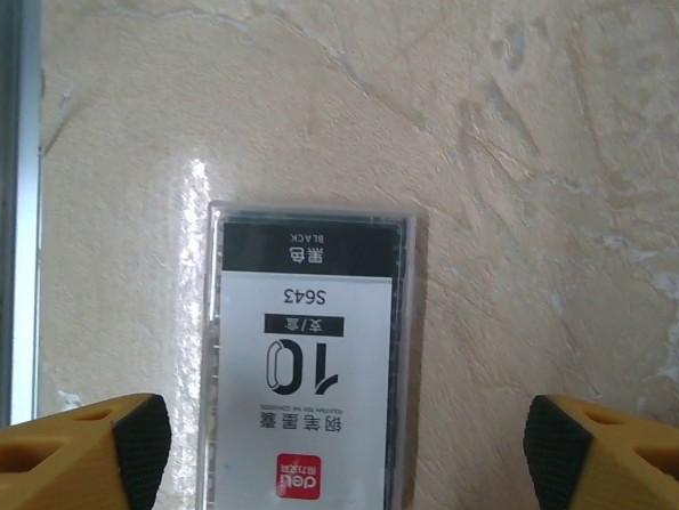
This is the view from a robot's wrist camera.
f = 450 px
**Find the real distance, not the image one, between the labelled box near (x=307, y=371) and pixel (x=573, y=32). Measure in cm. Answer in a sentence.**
Between the labelled box near (x=307, y=371) and pixel (x=573, y=32), the distance is 12 cm.

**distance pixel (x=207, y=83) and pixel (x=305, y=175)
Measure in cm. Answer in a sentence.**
Measured point to point, pixel (x=207, y=83) and pixel (x=305, y=175) are 4 cm apart.

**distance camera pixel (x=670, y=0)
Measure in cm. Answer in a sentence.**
From the lens, pixel (x=670, y=0) is about 12 cm away.

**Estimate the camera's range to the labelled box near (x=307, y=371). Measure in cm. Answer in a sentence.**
The labelled box near (x=307, y=371) sits 12 cm from the camera.

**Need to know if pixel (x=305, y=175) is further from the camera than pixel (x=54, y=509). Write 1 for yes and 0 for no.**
1

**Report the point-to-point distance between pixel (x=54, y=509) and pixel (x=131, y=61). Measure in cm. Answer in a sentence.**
From pixel (x=54, y=509) to pixel (x=131, y=61) it is 12 cm.

